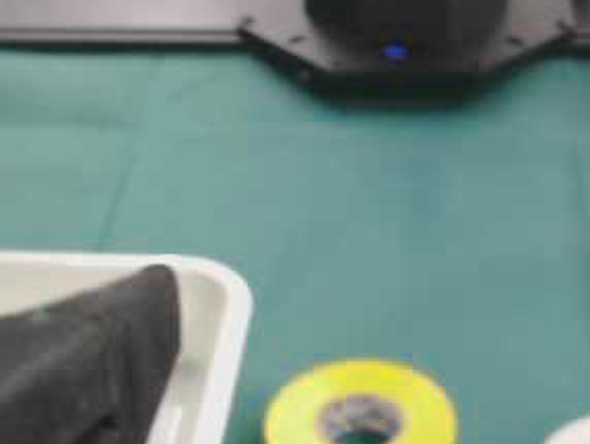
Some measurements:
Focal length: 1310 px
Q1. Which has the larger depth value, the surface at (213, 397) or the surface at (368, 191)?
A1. The surface at (368, 191).

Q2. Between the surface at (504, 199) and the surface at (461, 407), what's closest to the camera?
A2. The surface at (461, 407).

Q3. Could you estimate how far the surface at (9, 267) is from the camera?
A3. Roughly 572 mm.

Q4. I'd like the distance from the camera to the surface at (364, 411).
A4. Roughly 534 mm.

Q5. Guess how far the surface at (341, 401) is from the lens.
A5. Roughly 534 mm.

